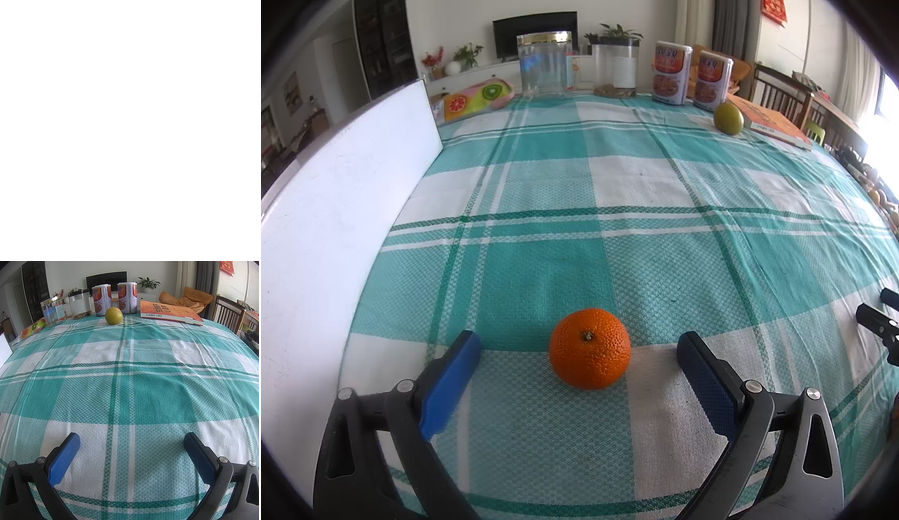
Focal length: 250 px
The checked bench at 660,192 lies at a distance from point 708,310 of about 105 millimetres.
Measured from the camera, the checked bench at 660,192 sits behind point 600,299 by 55 millimetres.
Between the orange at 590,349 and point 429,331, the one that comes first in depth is the orange at 590,349.
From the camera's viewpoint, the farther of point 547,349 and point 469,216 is point 469,216.
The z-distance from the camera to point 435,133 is 232 millimetres.
